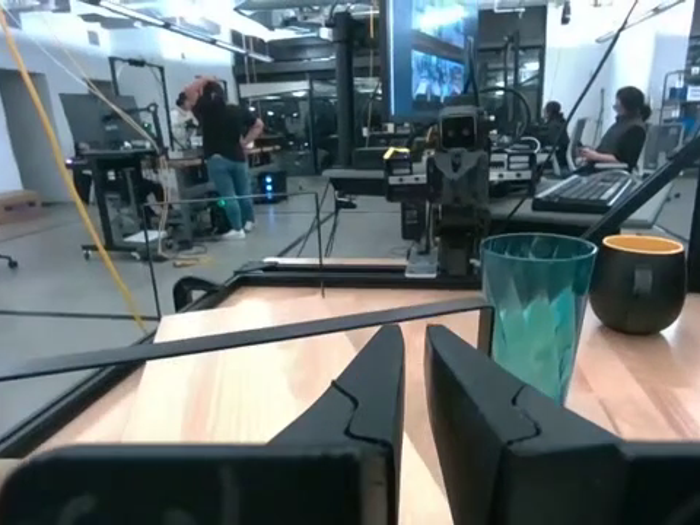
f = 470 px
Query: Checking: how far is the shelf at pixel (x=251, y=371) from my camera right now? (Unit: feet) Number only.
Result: 1.4
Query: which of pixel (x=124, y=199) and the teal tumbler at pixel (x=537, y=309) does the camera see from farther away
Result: pixel (x=124, y=199)
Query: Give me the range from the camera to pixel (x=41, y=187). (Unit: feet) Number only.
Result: 18.8
